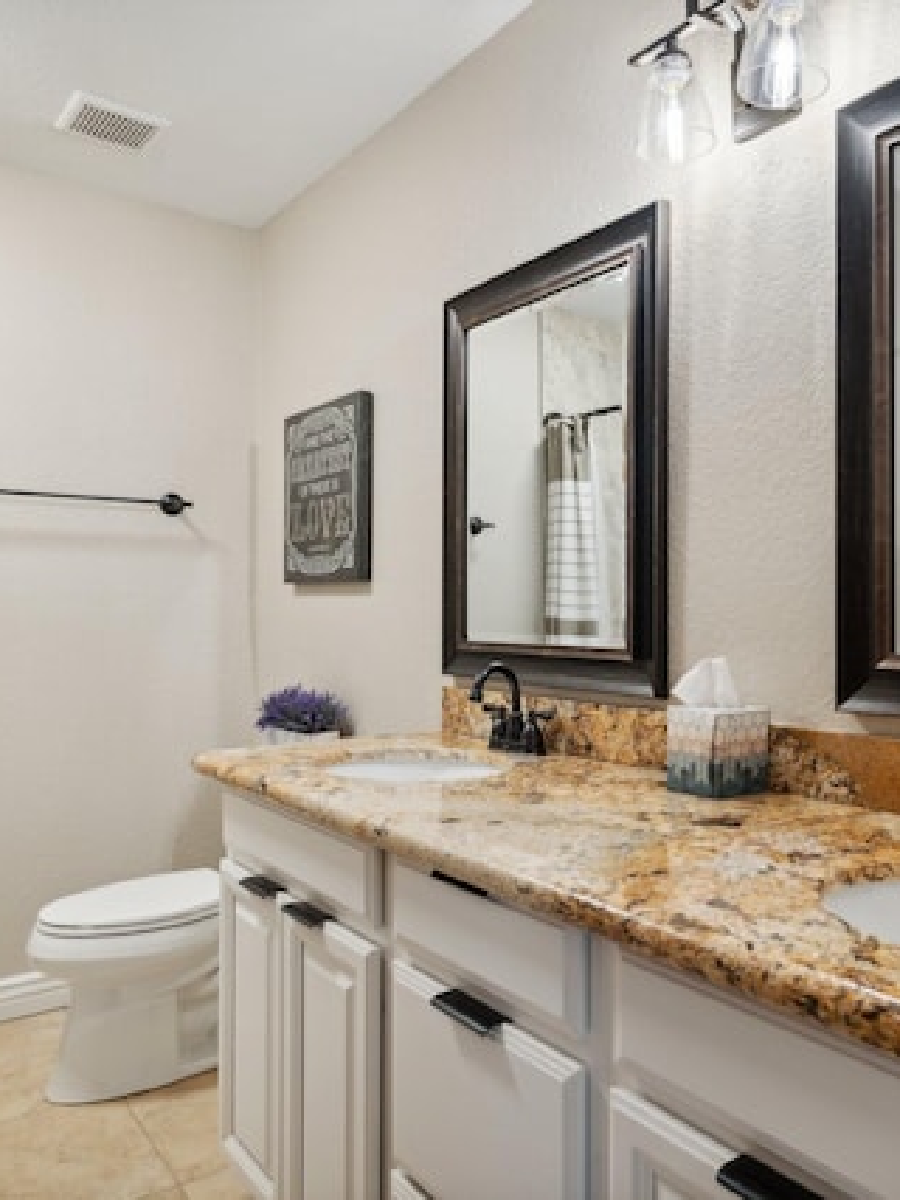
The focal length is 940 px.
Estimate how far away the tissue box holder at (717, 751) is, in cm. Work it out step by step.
Edge pixels: (665, 751), (769, 751)
Physical size ≈ 15.7 cm
Size in pixels = 769 − 665 = 104 px
Depth = focal length × physical size / size in pixels = 940 × 15.7 / 104 = 141.9 cm
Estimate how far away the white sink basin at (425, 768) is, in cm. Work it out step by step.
Edge pixels: (329, 771), (499, 766)
Physical size ≈ 34.4 cm
Size in pixels = √((499 − 329)² + (771 − 766)²) = 170 px
Depth = focal length × physical size / size in pixels = 940 × 34.4 / 170 = 190.2 cm
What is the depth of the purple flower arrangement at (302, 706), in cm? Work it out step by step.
Edge pixels: (259, 704), (347, 715)
Physical size ≈ 25.0 cm
Size in pixels = √((347 − 259)² + (715 − 704)²) = 89 px
Depth = focal length × physical size / size in pixels = 940 × 25.0 / 89 = 264.0 cm
